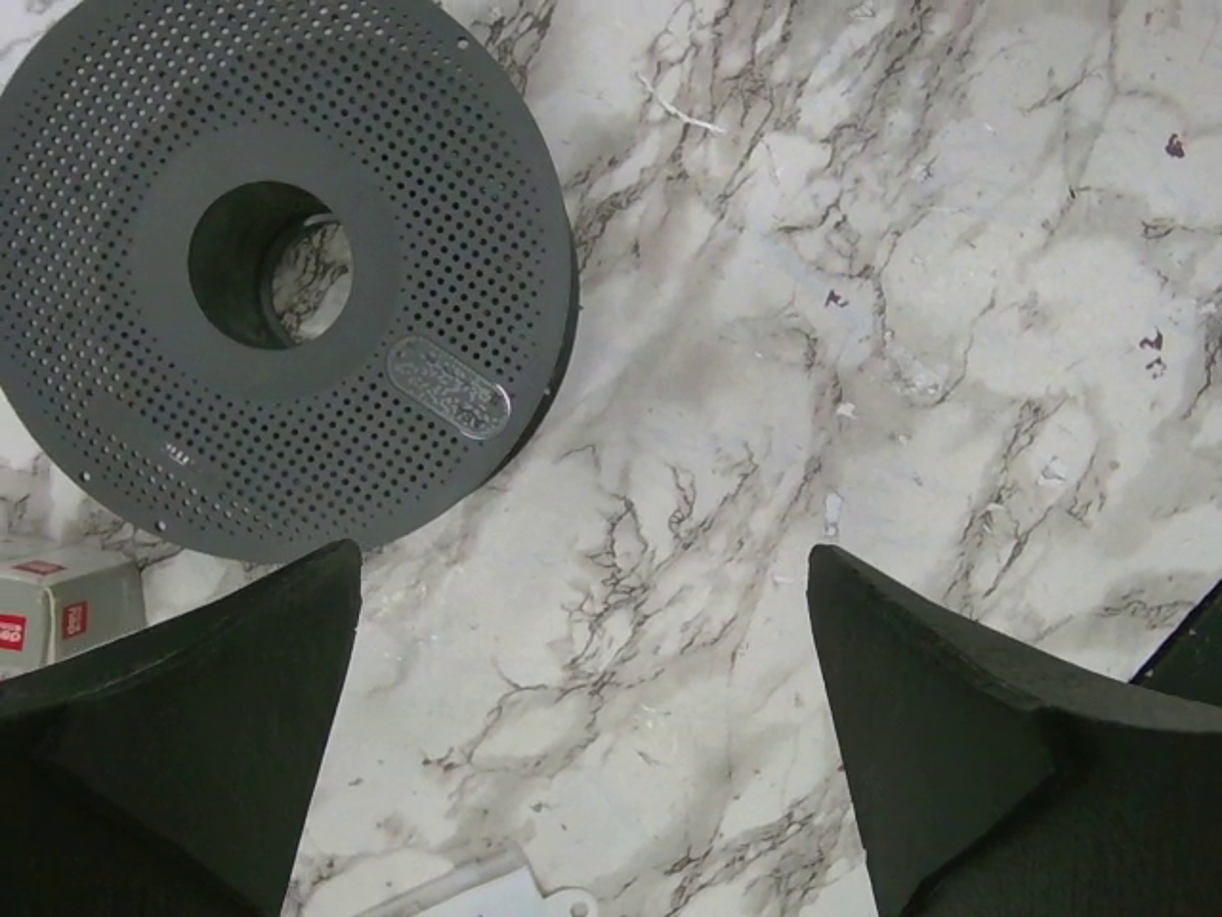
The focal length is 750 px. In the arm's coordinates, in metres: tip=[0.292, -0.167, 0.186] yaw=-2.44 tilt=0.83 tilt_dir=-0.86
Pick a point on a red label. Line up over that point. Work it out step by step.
Red label: at (10, 621)
Going straight down, the gripper lands at: (606, 495)
Gap right in the picture: about -0.216 m
Gap up in the picture: about -0.042 m
Picture right, in the arm's axes = (cos(yaw), sin(yaw)) = (cos(-2.44), sin(-2.44)) = (-0.764, -0.645)
Picture up, in the arm's axes = (-sin(yaw), cos(yaw)) = (0.645, -0.764)
Move = gap right * picture right + gap up * picture up = -0.216 * (-0.764, -0.645) + (-0.042) * (0.645, -0.764) = (0.138, 0.171) m
Target = tip + move = (0.292, -0.167) + (0.138, 0.171) = (0.430, 0.004) m
Distance to move = sqrt(0.138^2 + 0.171^2) = 0.220 m
Already lined up (within 0.02 m)? 0.220 >= 0.02, so no
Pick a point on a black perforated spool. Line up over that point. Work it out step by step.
Black perforated spool: at (176, 132)
Going straight down, the gripper lands at: (606, 495)
Gap right in the picture: about -0.138 m
Gap up in the picture: about 0.125 m
Picture right, in the arm's axes = (cos(yaw), sin(yaw)) = (cos(-2.44), sin(-2.44)) = (-0.764, -0.645)
Picture up, in the arm's axes = (-sin(yaw), cos(yaw)) = (0.645, -0.764)
Move = gap right * picture right + gap up * picture up = -0.138 * (-0.764, -0.645) + 0.125 * (0.645, -0.764) = (0.186, -0.006) m
Target = tip + move = (0.292, -0.167) + (0.186, -0.006) = (0.478, -0.173) m
Distance to move = sqrt(0.186^2 + (-0.006)^2) = 0.186 m
Already lined up (within 0.02 m)? 0.186 >= 0.02, so no
